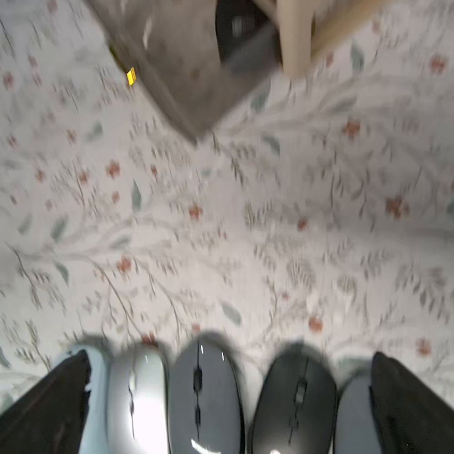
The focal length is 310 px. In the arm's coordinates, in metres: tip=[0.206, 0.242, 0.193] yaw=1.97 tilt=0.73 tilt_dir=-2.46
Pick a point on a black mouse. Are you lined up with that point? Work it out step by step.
Black mouse: pixel (294, 420)
Going straight down, the gripper lands at: (285, 312)
Offset right in the picture ≈ 0.007 m
Offset up in the picture ≈ -0.070 m
Picture right, in the arm's axes = (cos(yaw), sin(yaw)) = (cos(1.97), sin(1.97)) = (-0.389, 0.921)
Picture up, in the arm's axes = (-sin(yaw), cos(yaw)) = (-0.921, -0.389)
Move = offset right × picture right + offset up × picture up = 0.007 × (-0.389, 0.921) + (-0.070) × (-0.921, -0.389) = (0.062, 0.034) m
New position = tip + move = (0.206, 0.242) + (0.062, 0.034) = (0.268, 0.276) m
Distance to move = √(0.062² + 0.034²) = 0.071 m
Lined up (within 0.02 m)? 0.071 ≥ 0.02, so no
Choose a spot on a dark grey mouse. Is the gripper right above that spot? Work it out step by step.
Dark grey mouse: pixel (206, 416)
Going straight down, the gripper lands at: (285, 312)
Offset right in the picture ≈ -0.061 m
Offset up in the picture ≈ -0.072 m
Picture right, in the arm's axes = (cos(yaw), sin(yaw)) = (cos(1.97), sin(1.97)) = (-0.389, 0.921)
Picture up, in the arm's axes = (-sin(yaw), cos(yaw)) = (-0.921, -0.389)
Move = offset right × picture right + offset up × picture up = -0.061 × (-0.389, 0.921) + (-0.072) × (-0.921, -0.389) = (0.090, -0.028) m
New position = tip + move = (0.206, 0.242) + (0.090, -0.028) = (0.296, 0.214) m
Distance to move = √(0.090² + (-0.028)²) = 0.094 m
Lined up (within 0.02 m)? 0.094 ≥ 0.02, so no
